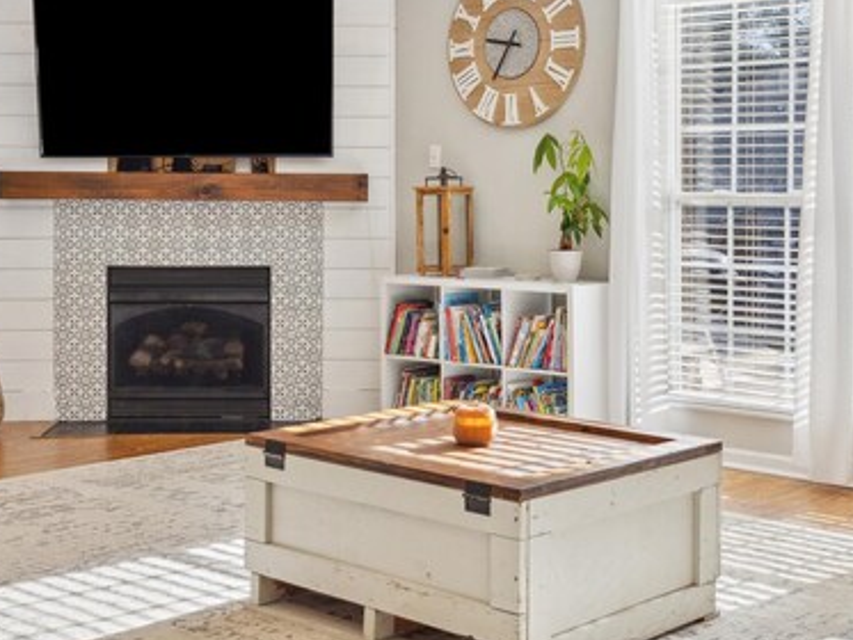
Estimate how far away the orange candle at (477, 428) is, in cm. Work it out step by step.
Endpoints: (474, 403), (474, 448)
Real span ≈ 12.8 cm
Span in pixels = 448 − 403 = 45 px
Focal length ≈ 1310 px
Depth = focal length × real span / span in pixels = 1310 × 12.8 / 45 = 372.6 cm
